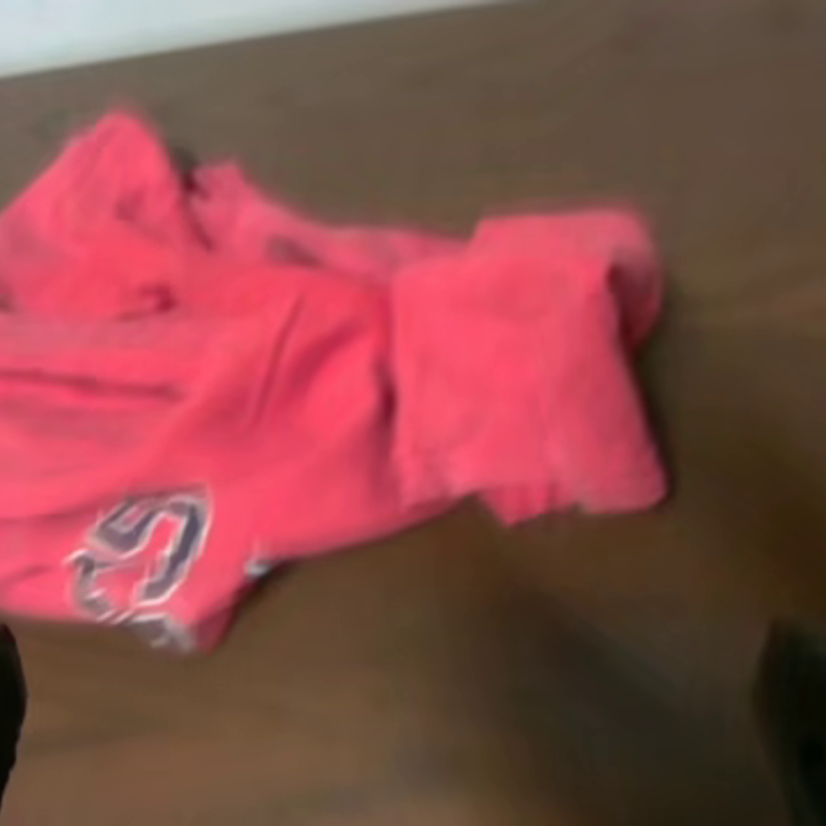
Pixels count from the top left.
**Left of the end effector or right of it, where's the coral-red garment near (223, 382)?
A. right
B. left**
B

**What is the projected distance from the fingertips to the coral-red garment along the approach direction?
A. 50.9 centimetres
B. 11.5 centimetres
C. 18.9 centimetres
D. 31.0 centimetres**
C

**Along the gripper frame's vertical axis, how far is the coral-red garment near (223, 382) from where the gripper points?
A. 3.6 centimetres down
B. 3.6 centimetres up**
A

